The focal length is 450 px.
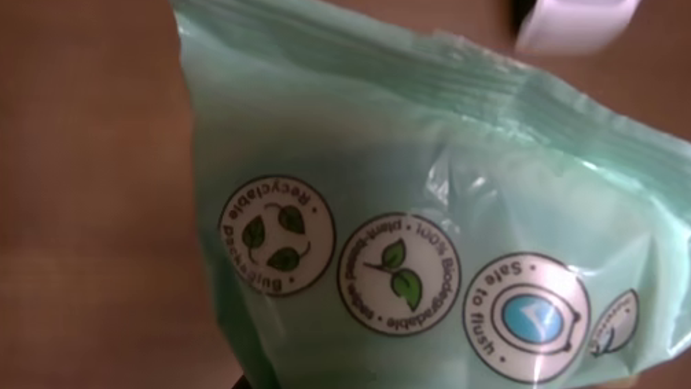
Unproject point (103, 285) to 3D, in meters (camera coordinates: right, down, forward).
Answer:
(-0.212, 0.080, 0.399)

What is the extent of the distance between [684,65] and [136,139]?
53.7 cm

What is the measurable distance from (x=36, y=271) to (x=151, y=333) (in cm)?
11.1

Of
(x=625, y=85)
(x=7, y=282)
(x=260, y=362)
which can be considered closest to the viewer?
(x=260, y=362)

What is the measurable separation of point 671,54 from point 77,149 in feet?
1.884

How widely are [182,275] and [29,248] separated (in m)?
0.130

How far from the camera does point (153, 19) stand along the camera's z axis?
40.6 cm

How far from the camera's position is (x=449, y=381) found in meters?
0.062

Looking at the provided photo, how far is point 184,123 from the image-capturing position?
40.6cm

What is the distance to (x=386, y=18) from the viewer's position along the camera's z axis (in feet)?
1.372

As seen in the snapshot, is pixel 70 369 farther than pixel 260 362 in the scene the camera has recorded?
Yes

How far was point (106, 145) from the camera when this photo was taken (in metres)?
0.401

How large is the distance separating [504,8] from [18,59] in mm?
441

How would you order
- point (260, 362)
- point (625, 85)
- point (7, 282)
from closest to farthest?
1. point (260, 362)
2. point (7, 282)
3. point (625, 85)

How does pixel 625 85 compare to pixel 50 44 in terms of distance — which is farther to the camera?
pixel 625 85

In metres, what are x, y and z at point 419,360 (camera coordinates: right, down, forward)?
(0.011, 0.024, 0.062)

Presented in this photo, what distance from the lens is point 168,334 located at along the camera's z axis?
0.401m

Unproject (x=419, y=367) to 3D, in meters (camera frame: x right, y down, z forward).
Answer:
(0.011, 0.024, 0.062)

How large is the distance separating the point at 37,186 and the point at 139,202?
0.086 meters

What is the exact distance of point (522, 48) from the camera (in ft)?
1.368

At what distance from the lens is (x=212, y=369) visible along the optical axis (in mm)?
403

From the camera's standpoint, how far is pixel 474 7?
42.4 centimetres
